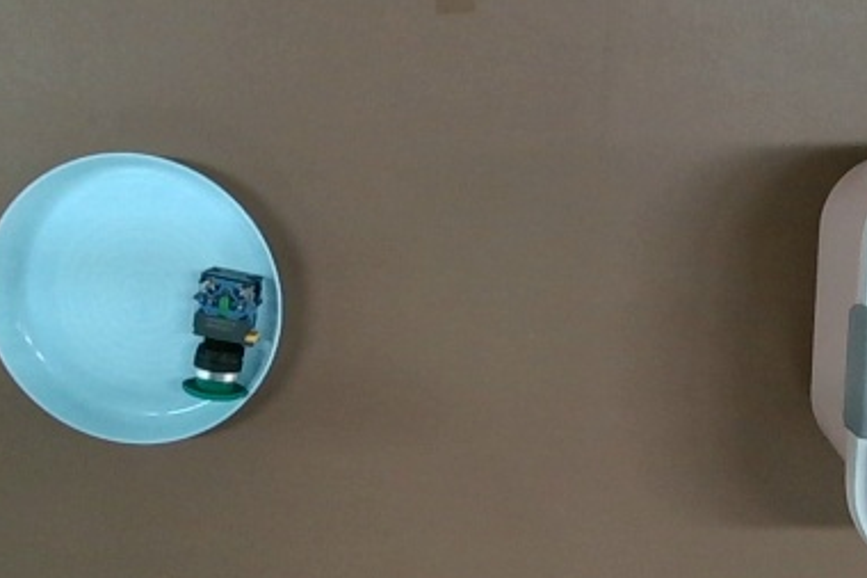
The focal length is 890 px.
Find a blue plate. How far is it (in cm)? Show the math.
Location: (80, 298)
Endpoints: (132, 154), (132, 444)
Apparent span = 444 - 154 = 290 px
True span ≈ 18.5 cm
Distance from the camera = focal length * true span / apparent span = 890 * 18.5 / 290 = 56.8 cm
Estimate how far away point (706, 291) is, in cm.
57.0
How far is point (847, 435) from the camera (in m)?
0.45
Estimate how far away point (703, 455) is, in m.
0.59
